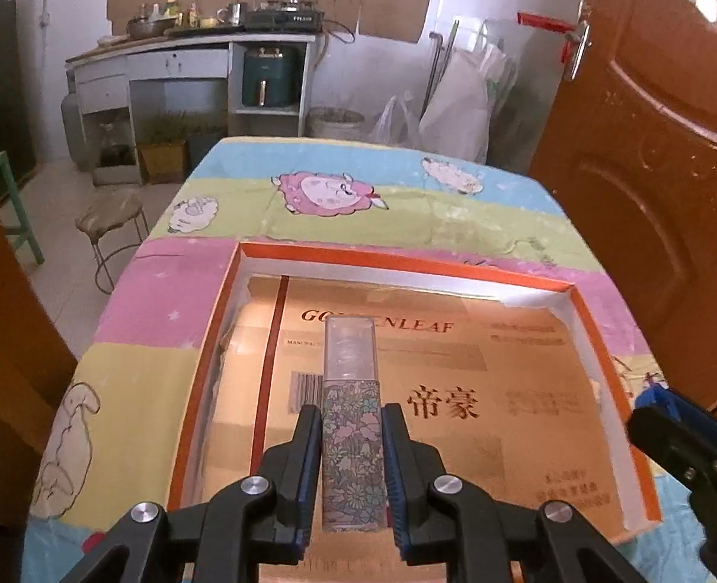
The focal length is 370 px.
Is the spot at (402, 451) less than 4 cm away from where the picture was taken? No.
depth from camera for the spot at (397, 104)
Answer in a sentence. The camera sees the spot at (397, 104) at a depth of 113.1 cm.
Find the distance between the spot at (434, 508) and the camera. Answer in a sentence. Relative to the camera, the spot at (434, 508) sits at a depth of 7.2 cm.
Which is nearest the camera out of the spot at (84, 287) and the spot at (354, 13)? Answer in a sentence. Between the spot at (84, 287) and the spot at (354, 13), the lens is nearest to the spot at (84, 287).
